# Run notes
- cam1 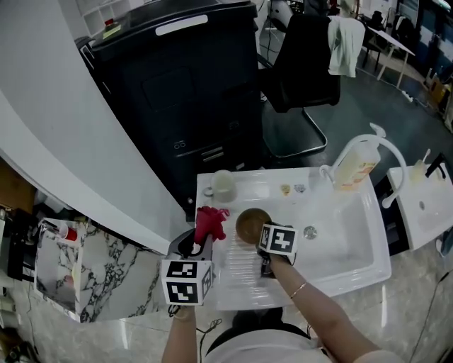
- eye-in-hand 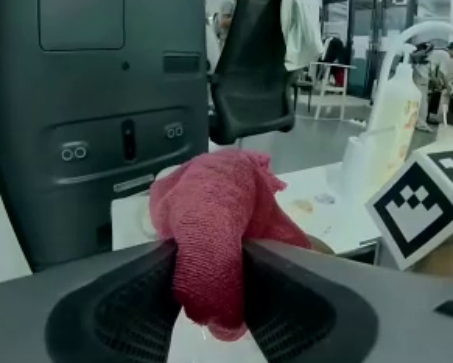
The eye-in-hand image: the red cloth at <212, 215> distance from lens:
10.0 cm
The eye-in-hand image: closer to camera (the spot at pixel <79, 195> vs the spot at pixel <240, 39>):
The spot at pixel <79, 195>
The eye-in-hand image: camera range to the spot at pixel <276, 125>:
108.5 cm
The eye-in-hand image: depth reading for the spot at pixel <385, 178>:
49.6 cm
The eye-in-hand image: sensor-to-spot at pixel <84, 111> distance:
38.4 cm
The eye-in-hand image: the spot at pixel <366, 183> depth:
48.1 cm
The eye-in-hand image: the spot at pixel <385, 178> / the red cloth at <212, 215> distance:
54.1 cm
